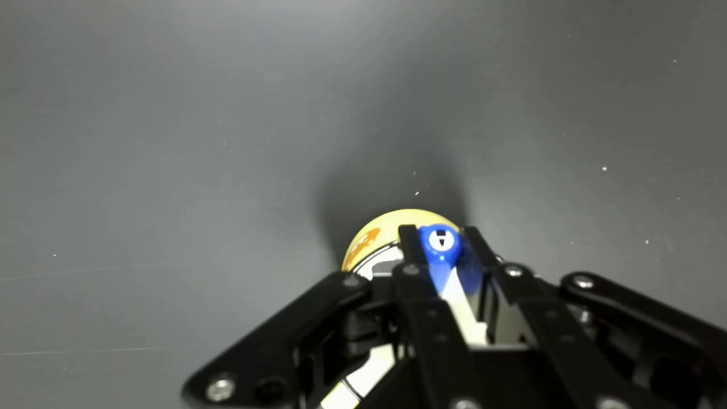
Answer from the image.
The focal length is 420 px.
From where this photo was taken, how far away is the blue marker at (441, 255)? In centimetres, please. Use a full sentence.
From where the picture was taken, the blue marker at (441, 255) is about 15.8 centimetres away.

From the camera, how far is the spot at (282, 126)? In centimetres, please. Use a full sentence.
The camera is separated from the spot at (282, 126) by 26.0 centimetres.

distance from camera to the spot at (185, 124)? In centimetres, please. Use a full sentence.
Looking through the camera, the spot at (185, 124) is about 25.8 centimetres away.

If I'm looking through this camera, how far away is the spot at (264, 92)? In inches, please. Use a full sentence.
From where the picture was taken, the spot at (264, 92) is about 10.0 inches away.

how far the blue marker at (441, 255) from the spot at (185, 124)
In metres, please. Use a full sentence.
The segment joining the blue marker at (441, 255) and the spot at (185, 124) has a length of 0.186 metres.

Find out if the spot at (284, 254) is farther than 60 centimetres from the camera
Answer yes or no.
No

